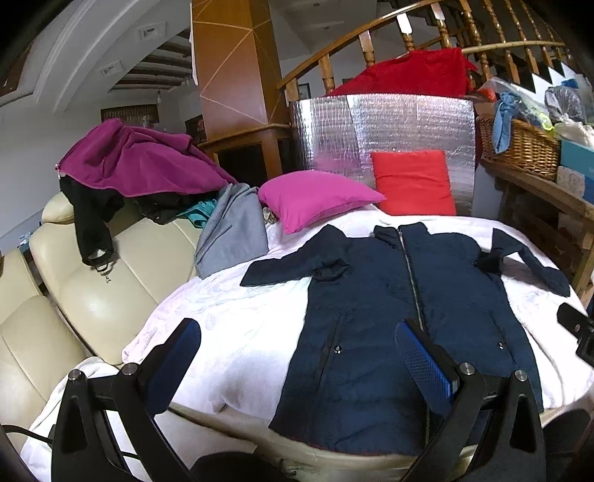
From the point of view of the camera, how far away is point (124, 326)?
17.28 inches

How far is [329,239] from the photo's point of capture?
565mm

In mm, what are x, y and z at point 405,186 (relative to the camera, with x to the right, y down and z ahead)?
(503, -310, 929)

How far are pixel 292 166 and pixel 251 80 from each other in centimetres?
53.0

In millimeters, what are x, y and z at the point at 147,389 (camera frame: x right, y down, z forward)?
(-53, 48, 58)

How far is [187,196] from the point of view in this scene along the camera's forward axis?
71.1 cm

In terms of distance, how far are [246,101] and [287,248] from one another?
0.749 meters

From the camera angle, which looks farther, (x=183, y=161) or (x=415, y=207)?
(x=415, y=207)

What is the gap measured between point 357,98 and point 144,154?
0.987m

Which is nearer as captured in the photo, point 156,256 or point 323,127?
point 156,256

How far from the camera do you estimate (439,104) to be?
30.73 inches

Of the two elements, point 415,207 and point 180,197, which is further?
point 415,207

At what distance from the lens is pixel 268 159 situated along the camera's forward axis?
1030mm

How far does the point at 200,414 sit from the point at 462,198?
1.418 m

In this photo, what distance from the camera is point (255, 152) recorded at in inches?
40.21

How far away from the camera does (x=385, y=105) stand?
2.939 feet

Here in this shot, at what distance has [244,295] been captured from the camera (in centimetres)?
55.9

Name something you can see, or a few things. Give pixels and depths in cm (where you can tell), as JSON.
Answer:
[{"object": "cream sofa", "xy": [97, 289]}, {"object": "magenta pillow", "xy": [316, 197], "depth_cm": 71.7}, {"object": "silver foil board", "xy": [386, 130], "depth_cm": 96.5}, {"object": "dark navy zip-up jacket", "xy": [371, 319], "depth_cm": 39.1}, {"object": "white quilted cover", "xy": [230, 326], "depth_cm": 46.4}, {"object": "red cushion", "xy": [412, 182], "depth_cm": 92.2}]
